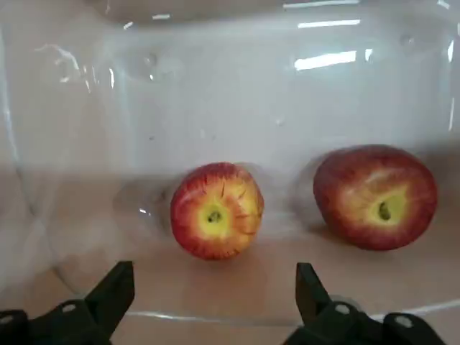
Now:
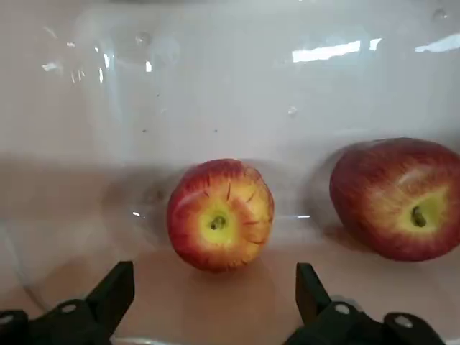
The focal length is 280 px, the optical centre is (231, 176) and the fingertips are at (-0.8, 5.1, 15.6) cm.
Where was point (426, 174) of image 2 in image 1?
[389, 174]
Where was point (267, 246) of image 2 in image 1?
[257, 237]
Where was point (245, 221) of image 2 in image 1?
[237, 215]
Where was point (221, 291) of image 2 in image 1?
[216, 276]
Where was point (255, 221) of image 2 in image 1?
[246, 215]
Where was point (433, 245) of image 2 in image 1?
[398, 236]
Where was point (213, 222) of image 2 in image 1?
[209, 216]
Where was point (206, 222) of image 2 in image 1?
[204, 216]
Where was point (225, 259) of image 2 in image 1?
[220, 248]
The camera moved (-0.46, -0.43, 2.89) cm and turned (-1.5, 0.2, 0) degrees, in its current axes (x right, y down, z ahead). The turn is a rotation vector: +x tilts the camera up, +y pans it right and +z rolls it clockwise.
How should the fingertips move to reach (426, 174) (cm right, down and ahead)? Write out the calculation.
Same point in image 1: (389, 174)
Lens distortion: small
Corrected for the turn = (389, 174) rotated by (1.5, -0.2, 0) degrees = (388, 167)
Shift in x = 388 - 426 = -38 px
Pixels from centre = 388 - 231 = 157 px
Depth = (focal length * move right - pixels from centre * move ahead) / shift = (280 * (-0.46) - 157 * 2.89) / (-38) = (-128.8 - 453.73) / (-38) = -582.53 / (-38) = 15.3 cm
Right of the camera = (x - centre x) * depth / focal length = (426 - 231) * 15.3 / 280 = 10.7 cm
Down from the camera = (y - centre y) * depth / focal length = (174 - 176) * 15.3 / 280 = -0.1 cm
Offset = (right, down, depth) - fingertips = (10.7, -0.1, 15.3) - (-0.8, 5.1, 15.6) = (11.5, -5.2, -0.3) cm
Would the fingertips close on that exact spot? no
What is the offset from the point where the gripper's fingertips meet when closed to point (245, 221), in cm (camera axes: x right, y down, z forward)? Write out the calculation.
Same point in image 1: (237, 215)
Lens distortion: small
Corrected for the turn = (237, 215) rotated by (1.5, -0.2, 0) degrees = (236, 208)
Shift in y = 208 - 221 = -13 px
Pixels from centre = 208 - 176 = 32 px
Depth = (focal length * move down - pixels from centre * move ahead) / shift = (280 * (-0.43) - 32 * 2.89) / (-13) = (-120.4 - 92.48) / (-13) = -212.88 / (-13) = 16.4 cm
Right of the camera = (x - centre x) * depth / focal length = (245 - 231) * 16.4 / 280 = 0.8 cm
Down from the camera = (y - centre y) * depth / focal length = (221 - 176) * 16.4 / 280 = 2.6 cm
Offset = (right, down, depth) - fingertips = (0.8, 2.6, 16.4) - (-0.8, 5.1, 15.6) = (1.6, -2.5, 0.8) cm
Would the fingertips close on that exact spot? no
